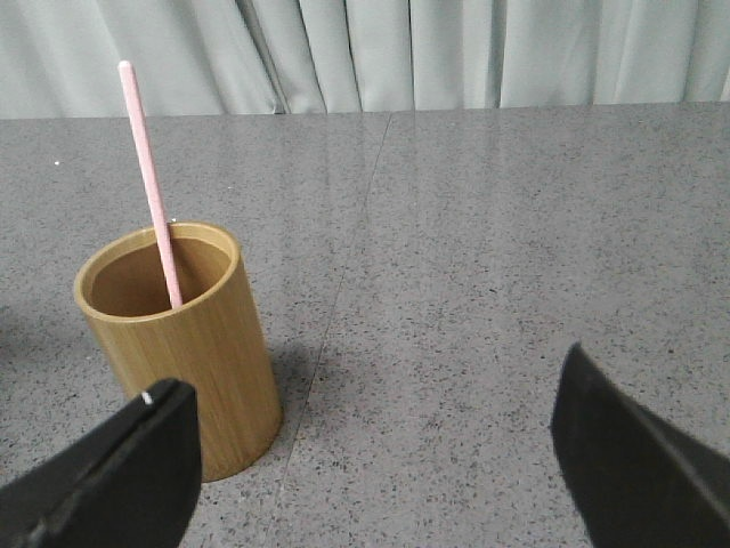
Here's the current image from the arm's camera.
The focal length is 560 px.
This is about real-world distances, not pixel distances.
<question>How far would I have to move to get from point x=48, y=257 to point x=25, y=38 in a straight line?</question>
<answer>40.6 cm</answer>
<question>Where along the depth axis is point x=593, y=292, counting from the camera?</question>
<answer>42.9 cm</answer>
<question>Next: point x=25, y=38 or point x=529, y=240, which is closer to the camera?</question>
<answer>point x=529, y=240</answer>
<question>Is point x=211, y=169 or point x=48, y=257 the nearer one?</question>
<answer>point x=48, y=257</answer>
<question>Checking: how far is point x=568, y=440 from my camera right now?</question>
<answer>10.7 cm</answer>
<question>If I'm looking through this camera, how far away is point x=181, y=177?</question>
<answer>64.6 cm</answer>
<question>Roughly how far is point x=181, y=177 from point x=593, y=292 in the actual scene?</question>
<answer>45.5 cm</answer>
